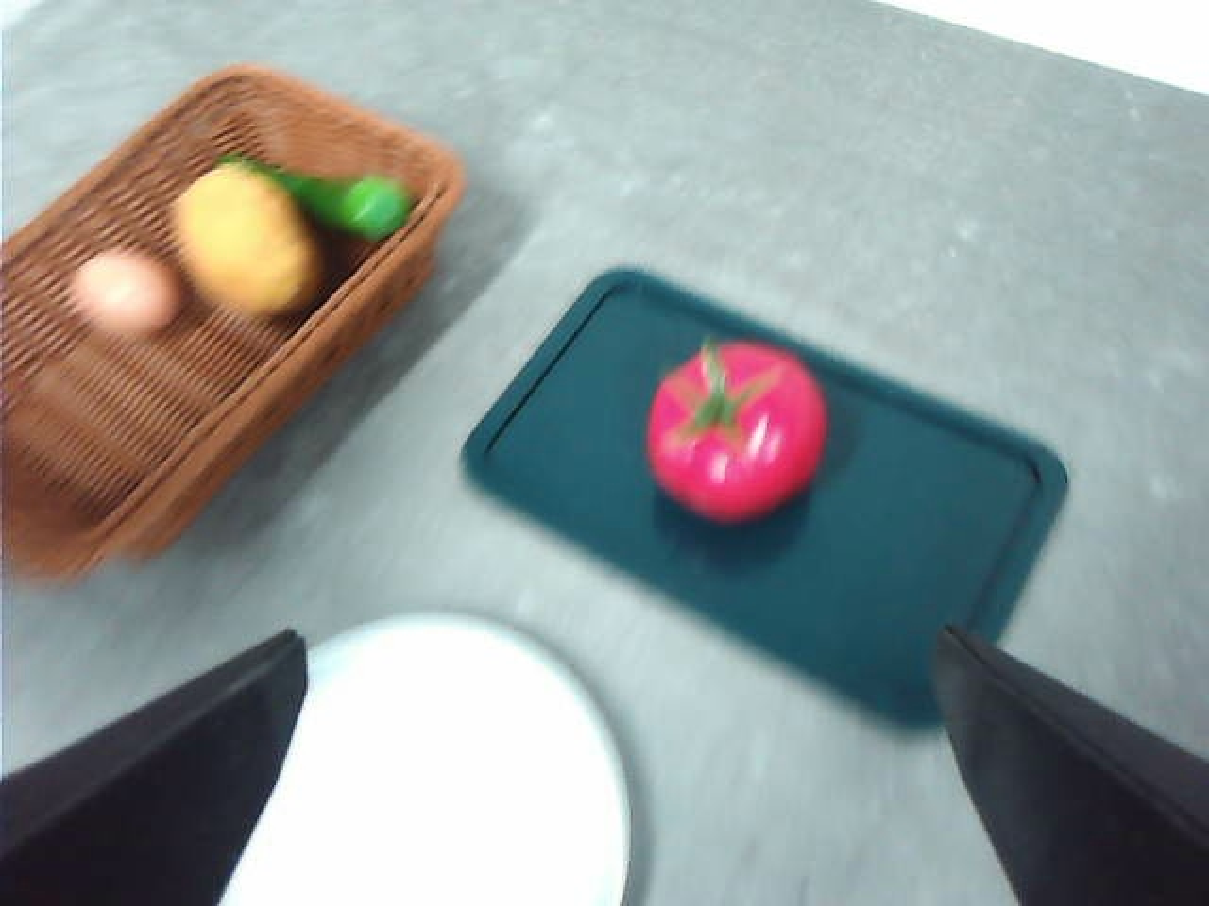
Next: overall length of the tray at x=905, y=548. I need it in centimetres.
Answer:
approximately 26.3 centimetres
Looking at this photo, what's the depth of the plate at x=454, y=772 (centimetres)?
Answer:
approximately 36.7 centimetres
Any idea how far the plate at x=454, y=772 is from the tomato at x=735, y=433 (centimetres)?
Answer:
approximately 18.9 centimetres
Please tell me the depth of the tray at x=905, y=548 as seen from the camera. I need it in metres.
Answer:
approximately 0.396 metres
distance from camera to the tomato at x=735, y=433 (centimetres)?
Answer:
approximately 35.9 centimetres
